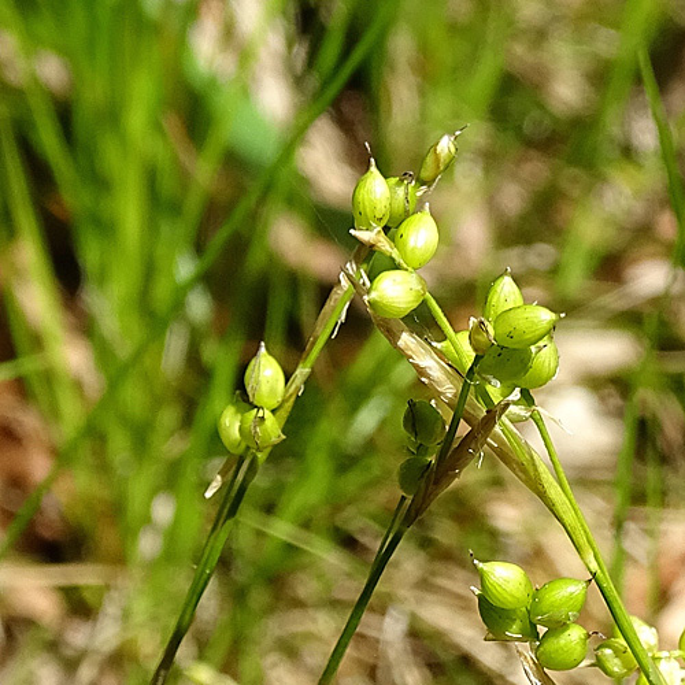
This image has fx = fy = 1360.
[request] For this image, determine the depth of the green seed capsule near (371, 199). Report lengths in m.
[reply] 0.072 meters
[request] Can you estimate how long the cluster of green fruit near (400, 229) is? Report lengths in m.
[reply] 0.010 meters
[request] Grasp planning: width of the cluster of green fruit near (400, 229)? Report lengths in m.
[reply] 0.004 meters
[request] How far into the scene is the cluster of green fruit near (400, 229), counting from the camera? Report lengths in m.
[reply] 0.073 meters
